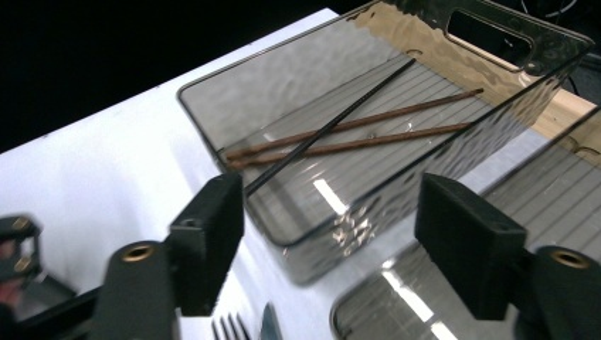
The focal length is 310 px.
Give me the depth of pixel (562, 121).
0.266 metres.

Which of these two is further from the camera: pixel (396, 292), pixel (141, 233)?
Pixel (141, 233).

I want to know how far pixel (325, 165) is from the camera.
0.265 metres.

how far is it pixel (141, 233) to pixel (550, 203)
0.315 metres.

